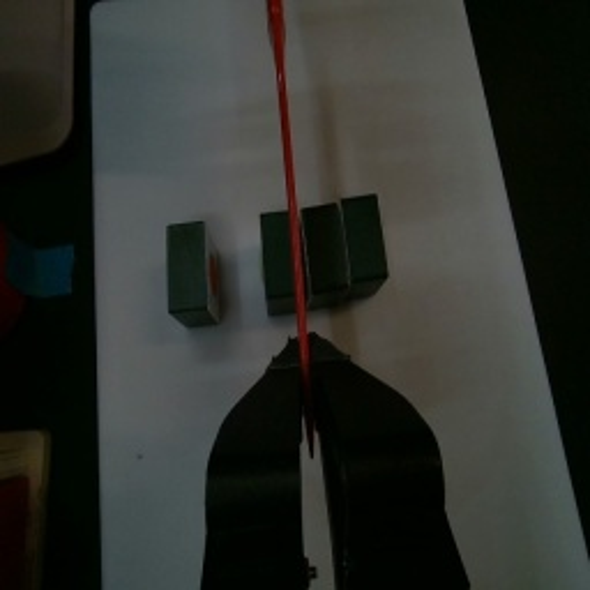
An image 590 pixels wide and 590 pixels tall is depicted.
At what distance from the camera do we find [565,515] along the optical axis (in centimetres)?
20.9

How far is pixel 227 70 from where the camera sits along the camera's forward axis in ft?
0.884

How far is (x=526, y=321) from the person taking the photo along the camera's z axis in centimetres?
23.2

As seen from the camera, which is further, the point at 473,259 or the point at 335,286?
the point at 473,259

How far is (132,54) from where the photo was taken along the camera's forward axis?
277 mm

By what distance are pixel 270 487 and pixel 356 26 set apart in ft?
0.933

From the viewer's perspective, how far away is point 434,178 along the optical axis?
25.1cm

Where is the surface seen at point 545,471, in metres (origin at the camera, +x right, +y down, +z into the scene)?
(0.151, 0.080, 0.214)

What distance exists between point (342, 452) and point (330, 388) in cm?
2.1

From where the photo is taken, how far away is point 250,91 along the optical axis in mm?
264

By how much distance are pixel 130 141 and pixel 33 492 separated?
0.185 m

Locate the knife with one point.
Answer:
[291,208]

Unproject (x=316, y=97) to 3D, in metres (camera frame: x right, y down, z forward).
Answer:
(0.015, -0.111, 0.264)

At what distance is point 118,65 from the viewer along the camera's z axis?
275 mm

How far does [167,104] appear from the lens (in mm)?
266

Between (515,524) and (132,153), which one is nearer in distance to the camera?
(515,524)

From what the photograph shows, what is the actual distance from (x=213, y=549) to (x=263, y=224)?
143mm

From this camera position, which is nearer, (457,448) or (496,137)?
(457,448)
